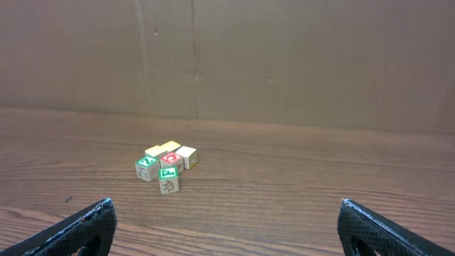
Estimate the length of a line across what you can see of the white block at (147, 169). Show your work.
Physical size ≈ 4.4 cm
Opposite edges: (147, 156), (147, 180)
Apparent size = 180 - 156 = 24 px
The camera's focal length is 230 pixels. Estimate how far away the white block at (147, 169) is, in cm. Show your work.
Distance = focal length × physical size / apparent size = 230 × 4.4 / 24 = 42.2 cm
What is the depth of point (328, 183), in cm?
39.6
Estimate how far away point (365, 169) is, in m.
0.430
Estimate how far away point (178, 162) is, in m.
0.411
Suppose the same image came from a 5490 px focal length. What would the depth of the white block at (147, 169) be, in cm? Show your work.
Distance = focal length × physical size / apparent size = 5490 × 4.4 / 24 = 1006.5 cm
